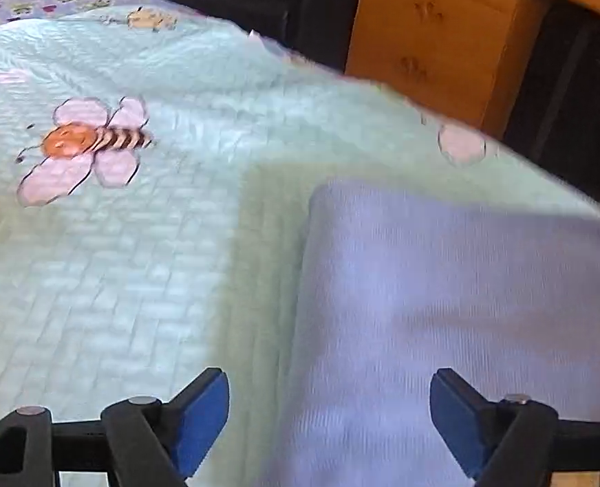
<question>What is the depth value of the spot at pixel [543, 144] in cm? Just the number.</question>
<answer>111.0</answer>
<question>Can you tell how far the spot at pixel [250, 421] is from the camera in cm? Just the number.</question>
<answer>24.5</answer>
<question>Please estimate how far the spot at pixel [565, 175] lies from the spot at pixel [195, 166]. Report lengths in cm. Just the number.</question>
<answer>100.5</answer>
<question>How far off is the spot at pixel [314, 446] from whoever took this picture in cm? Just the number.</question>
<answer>20.4</answer>
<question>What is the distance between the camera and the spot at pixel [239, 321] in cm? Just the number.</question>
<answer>29.3</answer>
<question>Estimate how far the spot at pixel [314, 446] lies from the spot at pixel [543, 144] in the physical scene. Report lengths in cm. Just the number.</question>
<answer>112.1</answer>
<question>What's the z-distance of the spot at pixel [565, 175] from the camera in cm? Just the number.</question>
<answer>110.1</answer>
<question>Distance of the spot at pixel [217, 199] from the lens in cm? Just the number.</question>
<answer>37.4</answer>
